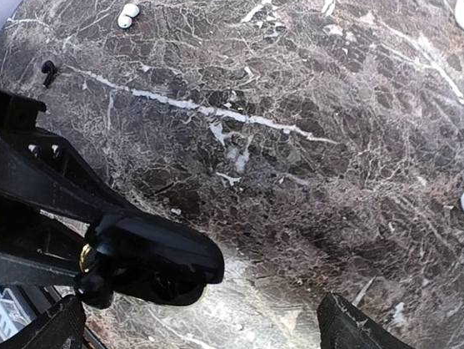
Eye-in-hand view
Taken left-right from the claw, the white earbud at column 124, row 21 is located 8.0 cm to the left.
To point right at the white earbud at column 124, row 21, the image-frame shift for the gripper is up.
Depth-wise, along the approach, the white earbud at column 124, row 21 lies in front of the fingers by 23.8 cm.
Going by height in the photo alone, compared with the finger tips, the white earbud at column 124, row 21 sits higher.
